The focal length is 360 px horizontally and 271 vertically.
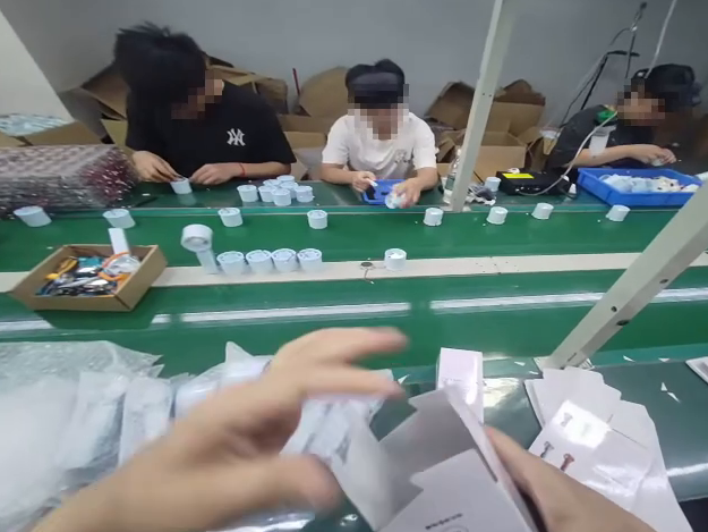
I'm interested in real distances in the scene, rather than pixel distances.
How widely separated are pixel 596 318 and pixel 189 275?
0.865m

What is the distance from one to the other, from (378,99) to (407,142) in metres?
0.252

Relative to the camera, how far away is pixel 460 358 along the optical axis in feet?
1.937

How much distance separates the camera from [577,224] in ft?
4.018

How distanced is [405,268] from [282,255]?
30.8 cm

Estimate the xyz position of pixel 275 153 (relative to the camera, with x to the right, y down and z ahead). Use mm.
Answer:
(-299, -578, 1432)

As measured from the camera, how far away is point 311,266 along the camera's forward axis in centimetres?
90.2

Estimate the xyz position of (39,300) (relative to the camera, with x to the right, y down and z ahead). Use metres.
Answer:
(-0.650, 0.095, 0.841)

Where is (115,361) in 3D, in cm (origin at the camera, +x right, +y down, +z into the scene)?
(-40.0, 21.5, 66.7)

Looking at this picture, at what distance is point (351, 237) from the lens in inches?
45.68

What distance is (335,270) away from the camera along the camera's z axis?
0.906 m

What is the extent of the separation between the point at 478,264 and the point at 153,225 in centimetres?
99.9

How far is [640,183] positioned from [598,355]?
0.979 meters

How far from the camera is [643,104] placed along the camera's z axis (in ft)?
4.976

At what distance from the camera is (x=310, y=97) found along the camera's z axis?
3474 mm

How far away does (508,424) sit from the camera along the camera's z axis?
1.884 feet

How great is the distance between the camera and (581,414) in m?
0.545
